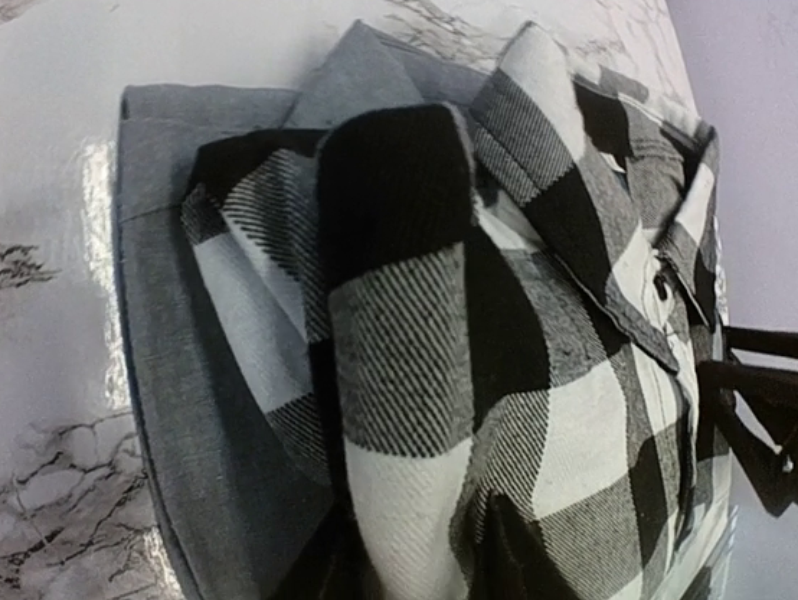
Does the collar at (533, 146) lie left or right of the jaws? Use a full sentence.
With the gripper as reference, the collar at (533, 146) sits to the right.
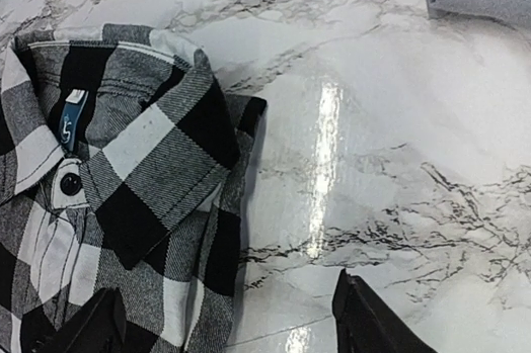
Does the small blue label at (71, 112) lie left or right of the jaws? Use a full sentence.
With the gripper as reference, the small blue label at (71, 112) sits to the left.
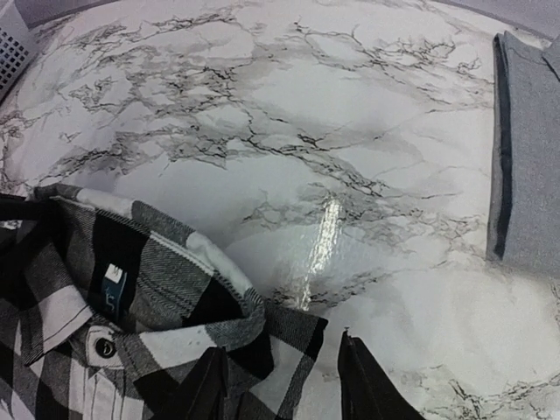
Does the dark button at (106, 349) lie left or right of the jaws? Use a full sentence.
With the gripper as reference, the dark button at (106, 349) sits to the left.
